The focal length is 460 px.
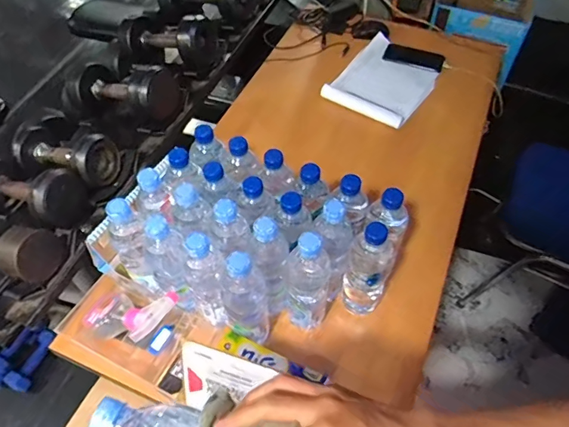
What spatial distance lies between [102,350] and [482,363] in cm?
136.7

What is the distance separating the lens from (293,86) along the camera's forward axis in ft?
4.086

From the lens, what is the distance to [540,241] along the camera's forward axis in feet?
5.662

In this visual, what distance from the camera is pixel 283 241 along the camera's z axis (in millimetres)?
712

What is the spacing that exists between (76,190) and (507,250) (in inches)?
72.91

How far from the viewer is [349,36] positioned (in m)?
1.414

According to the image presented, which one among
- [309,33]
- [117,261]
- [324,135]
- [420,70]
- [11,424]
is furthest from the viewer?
[11,424]

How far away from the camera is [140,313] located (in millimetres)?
710

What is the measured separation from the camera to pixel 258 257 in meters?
0.704

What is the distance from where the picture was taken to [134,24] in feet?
4.105

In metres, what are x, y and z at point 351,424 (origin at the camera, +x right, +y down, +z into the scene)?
(0.049, 0.157, 0.340)

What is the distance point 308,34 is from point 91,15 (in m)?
1.607

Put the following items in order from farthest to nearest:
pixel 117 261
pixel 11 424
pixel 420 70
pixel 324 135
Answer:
pixel 11 424, pixel 420 70, pixel 324 135, pixel 117 261

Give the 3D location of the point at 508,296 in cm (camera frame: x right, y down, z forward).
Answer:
(86.3, 31.8, 176.7)

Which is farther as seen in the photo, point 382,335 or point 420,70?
point 420,70

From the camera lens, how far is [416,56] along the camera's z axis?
1359mm

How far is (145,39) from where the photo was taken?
123.7 cm

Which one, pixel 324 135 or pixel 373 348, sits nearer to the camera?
pixel 373 348

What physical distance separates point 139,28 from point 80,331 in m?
0.852

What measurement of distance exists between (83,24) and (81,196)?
2.089 m

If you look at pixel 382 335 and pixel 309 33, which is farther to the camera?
pixel 309 33

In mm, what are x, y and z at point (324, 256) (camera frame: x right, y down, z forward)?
(60, 65, 699)

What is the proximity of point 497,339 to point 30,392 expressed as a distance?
1.705 metres
